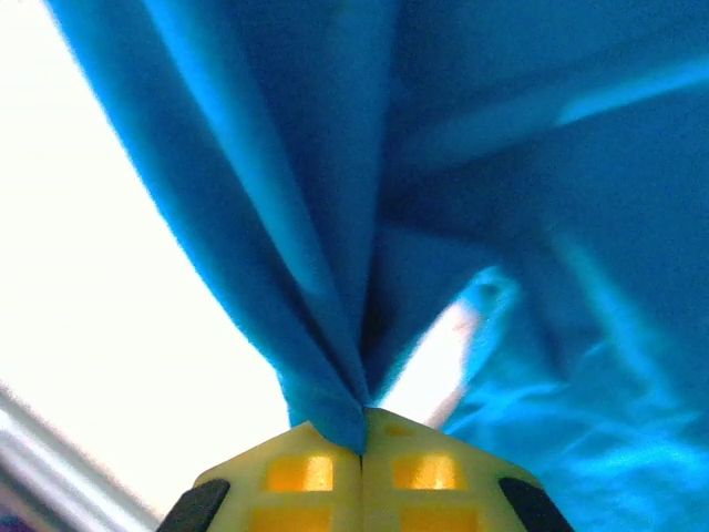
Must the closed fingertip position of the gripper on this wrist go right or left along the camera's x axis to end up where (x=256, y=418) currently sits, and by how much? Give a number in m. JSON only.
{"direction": "left", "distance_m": 0.044}

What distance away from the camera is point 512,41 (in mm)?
121

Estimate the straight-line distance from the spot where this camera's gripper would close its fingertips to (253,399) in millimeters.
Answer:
102

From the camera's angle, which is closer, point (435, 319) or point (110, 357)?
point (435, 319)

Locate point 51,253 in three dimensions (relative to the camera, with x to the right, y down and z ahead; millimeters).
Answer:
(-137, -8, 194)

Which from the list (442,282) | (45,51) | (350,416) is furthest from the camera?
(45,51)

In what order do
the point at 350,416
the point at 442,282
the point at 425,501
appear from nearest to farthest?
1. the point at 425,501
2. the point at 350,416
3. the point at 442,282

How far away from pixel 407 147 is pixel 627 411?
109 millimetres

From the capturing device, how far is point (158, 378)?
19.5 centimetres

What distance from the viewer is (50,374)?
0.705 feet

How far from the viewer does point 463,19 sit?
4.84 inches

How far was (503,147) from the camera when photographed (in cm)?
12.9

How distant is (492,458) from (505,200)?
8.6cm

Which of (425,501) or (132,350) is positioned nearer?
(425,501)

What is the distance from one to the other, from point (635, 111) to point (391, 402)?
122 millimetres

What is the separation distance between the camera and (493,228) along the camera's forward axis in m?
0.134

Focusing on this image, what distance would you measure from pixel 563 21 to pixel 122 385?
0.223 metres

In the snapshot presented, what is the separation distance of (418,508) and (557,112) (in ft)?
0.362

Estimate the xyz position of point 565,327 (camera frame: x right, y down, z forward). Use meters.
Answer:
(0.066, 0.018, 0.135)

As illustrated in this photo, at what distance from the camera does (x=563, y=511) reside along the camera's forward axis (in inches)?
6.07

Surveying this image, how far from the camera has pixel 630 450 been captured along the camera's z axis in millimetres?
139

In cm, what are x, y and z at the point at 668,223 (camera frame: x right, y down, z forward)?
(8.9, -1.3, 12.2)

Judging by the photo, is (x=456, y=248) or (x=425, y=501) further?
(x=456, y=248)

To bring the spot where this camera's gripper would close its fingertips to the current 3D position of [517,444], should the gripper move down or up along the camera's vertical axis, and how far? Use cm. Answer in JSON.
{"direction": "down", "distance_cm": 2.6}

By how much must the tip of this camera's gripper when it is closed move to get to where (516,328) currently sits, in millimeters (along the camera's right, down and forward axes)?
(50, -16, 45)

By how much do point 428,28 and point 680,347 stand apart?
121mm

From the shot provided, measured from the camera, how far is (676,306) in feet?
0.414
